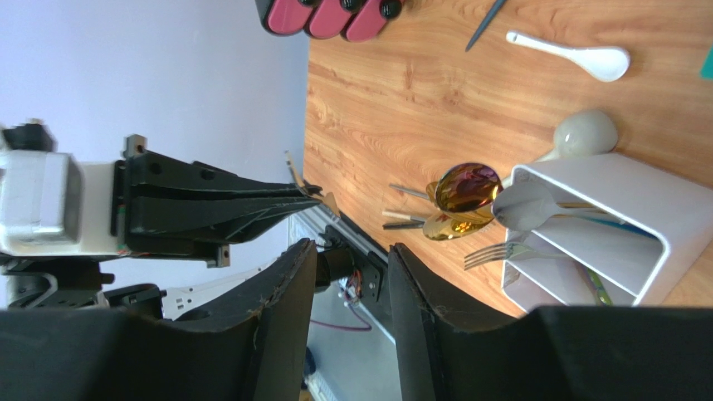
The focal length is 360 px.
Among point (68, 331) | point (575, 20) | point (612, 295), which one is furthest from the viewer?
point (575, 20)

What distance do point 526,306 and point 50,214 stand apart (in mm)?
363

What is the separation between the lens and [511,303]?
425 mm

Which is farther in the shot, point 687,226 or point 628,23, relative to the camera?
point 628,23

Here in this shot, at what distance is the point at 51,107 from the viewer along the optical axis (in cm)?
63.2

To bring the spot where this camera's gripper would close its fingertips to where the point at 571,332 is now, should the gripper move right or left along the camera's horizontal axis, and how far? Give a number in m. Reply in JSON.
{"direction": "right", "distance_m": 0.020}

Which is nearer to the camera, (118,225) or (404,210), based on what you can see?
(118,225)

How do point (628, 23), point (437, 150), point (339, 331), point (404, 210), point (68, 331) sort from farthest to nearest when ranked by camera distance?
point (339, 331), point (404, 210), point (437, 150), point (628, 23), point (68, 331)

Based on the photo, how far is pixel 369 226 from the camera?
0.658m

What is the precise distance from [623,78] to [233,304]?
35.6 centimetres

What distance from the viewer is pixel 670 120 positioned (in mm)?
275

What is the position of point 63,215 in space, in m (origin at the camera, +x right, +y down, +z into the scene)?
(-0.142, 0.008, 0.175)

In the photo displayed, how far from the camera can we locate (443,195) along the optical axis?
24.1cm

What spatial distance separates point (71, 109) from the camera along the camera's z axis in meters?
0.647

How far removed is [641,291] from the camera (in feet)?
0.678

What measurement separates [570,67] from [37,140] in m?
0.400

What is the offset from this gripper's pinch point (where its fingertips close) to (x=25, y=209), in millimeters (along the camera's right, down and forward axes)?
(-152, -13, 17)

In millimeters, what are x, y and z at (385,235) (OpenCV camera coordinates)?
(57, 62, 621)

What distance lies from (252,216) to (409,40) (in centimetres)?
36.3

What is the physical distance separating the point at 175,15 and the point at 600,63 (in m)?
0.690

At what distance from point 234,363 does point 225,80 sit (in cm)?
79.1

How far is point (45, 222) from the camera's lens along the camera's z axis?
0.170 metres

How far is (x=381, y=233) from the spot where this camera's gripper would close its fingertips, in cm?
48.5

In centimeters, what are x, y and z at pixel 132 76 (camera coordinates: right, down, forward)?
(-41.4, -23.1, 67.0)

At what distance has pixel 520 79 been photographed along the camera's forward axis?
1.220ft

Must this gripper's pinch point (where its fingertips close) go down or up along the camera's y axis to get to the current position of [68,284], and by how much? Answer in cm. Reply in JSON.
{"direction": "down", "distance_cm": 5.0}

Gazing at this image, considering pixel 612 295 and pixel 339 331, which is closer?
pixel 612 295
